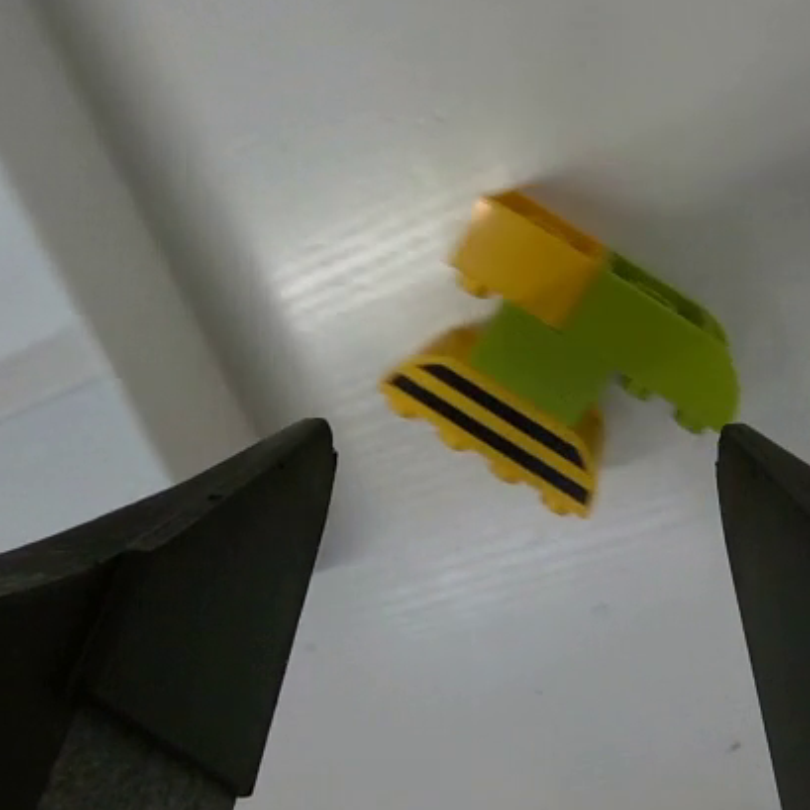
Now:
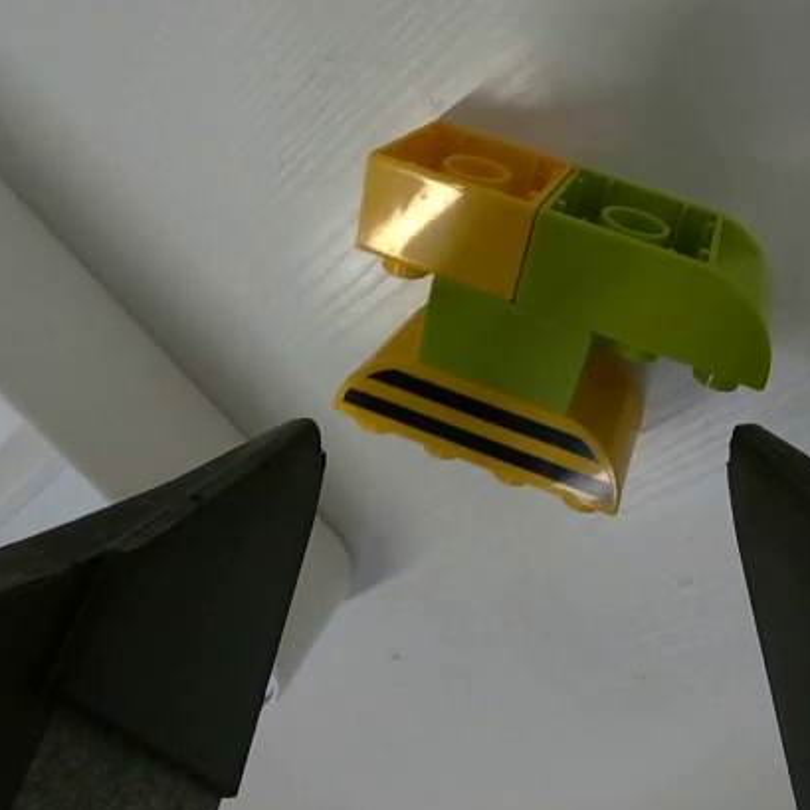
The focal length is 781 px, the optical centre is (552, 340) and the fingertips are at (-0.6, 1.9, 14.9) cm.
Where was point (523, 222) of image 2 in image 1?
[585, 274]
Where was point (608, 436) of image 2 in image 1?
[592, 454]
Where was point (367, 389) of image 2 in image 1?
[414, 377]
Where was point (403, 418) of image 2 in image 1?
[435, 407]
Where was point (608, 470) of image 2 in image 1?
[591, 480]
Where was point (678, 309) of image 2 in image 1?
[679, 362]
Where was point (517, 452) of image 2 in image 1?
[523, 452]
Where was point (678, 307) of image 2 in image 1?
[679, 361]
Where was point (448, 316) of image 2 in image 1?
[501, 331]
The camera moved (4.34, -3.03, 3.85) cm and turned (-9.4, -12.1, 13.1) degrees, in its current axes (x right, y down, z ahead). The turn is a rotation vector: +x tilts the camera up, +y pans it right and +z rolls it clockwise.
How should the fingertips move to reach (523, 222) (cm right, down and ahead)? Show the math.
In image 1: (585, 274)
Lens distortion: small
Corrected for the turn = (585, 274) rotated by (9.4, 12.1, -13.1) degrees = (724, 113)
Parallax in x = 724 - 523 = 201 px
Pixels from centre = 724 - 552 = 172 px
Depth = (focal length * move right - pixels from centre * move ahead) / parallax = (781 * 4.34 - 172 * 3.85) / 201 = (3389.54 - 662.2) / 201 = 2727.34 / 201 = 13.6 cm
Right of the camera = (x - centre x) * depth / focal length = (523 - 552) * 13.6 / 781 = -0.5 cm
Down from the camera = (y - centre y) * depth / focal length = (222 - 340) * 13.6 / 781 = -2.1 cm
From the fingertips = (right, down, depth) - fingertips = (-0.5, -2.1, 13.6) - (-0.6, 1.9, 14.9) = (0.1, -4.0, -1.3) cm
If I closed now, would that point be between the fingertips? no
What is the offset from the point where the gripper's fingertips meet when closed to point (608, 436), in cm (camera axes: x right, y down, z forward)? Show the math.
In image 1: (592, 454)
Lens distortion: small
Corrected for the turn = (592, 454) rotated by (9.4, 12.1, -13.1) degrees = (771, 296)
Parallax in x = 771 - 608 = 163 px
Pixels from centre = 771 - 552 = 219 px
Depth = (focal length * move right - pixels from centre * move ahead) / parallax = (781 * 4.34 - 219 * 3.85) / 163 = (3389.54 - 843.15) / 163 = 2546.39 / 163 = 15.6 cm
Right of the camera = (x - centre x) * depth / focal length = (608 - 552) * 15.6 / 781 = 1.1 cm
Down from the camera = (y - centre y) * depth / focal length = (436 - 340) * 15.6 / 781 = 1.9 cm
From the fingertips = (right, down, depth) - fingertips = (1.1, 1.9, 15.6) - (-0.6, 1.9, 14.9) = (1.7, 0.0, 0.7) cm
If I closed now, would that point be between the fingertips? yes
